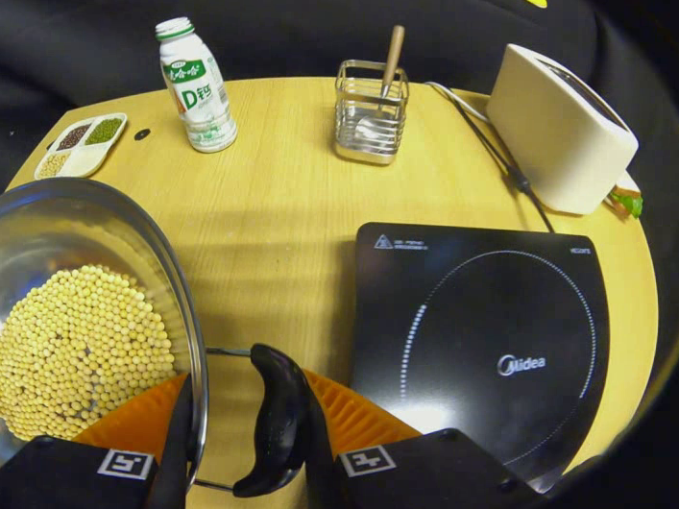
Input: Camera distance of the surface at [237, 10]? Use cm.
Output: 37.3cm
Input: Camera distance of the surface at [356, 452]? Use cm.
Output: 7.1cm
Input: Camera distance of the surface at [375, 357]? Use cm.
Output: 19.8cm
Input: Camera distance of the surface at [20, 399]? Use cm.
Output: 11.2cm
Input: Camera distance of the surface at [256, 269]? Use cm.
Output: 28.0cm
Input: Camera distance of the surface at [273, 67]? Use cm.
Output: 50.9cm
Input: what is distance of the surface at [155, 56] to the camera
Use cm.
Output: 41.2cm
